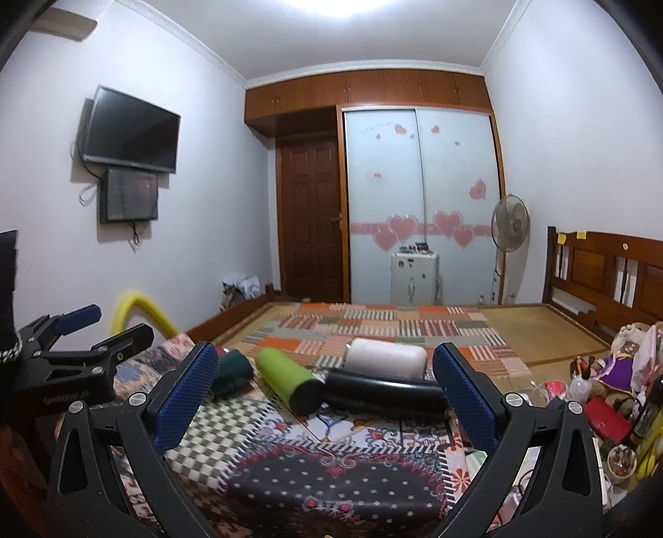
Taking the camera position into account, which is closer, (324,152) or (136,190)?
(136,190)

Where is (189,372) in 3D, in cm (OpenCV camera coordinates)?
(-5.1, 3.7, 8.2)

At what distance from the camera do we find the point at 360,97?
2000mm

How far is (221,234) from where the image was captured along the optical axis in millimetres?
2090

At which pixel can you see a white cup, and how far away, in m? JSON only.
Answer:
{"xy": [387, 358], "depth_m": 0.387}

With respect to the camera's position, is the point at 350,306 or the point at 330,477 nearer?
the point at 330,477

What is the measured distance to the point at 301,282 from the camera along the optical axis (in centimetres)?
311.4

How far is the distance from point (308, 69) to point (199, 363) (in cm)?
285.9

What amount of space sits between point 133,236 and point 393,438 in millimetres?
1541

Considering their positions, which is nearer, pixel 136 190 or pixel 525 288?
pixel 136 190

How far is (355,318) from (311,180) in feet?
6.81

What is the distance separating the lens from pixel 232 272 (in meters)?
2.28

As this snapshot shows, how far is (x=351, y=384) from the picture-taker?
0.35 metres

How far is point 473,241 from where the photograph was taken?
2023 millimetres

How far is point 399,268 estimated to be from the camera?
189.4 centimetres

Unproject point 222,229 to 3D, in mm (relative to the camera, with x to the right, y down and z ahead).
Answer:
(-890, -391, 2104)

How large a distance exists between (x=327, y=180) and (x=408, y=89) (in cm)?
140.0

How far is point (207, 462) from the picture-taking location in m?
0.23
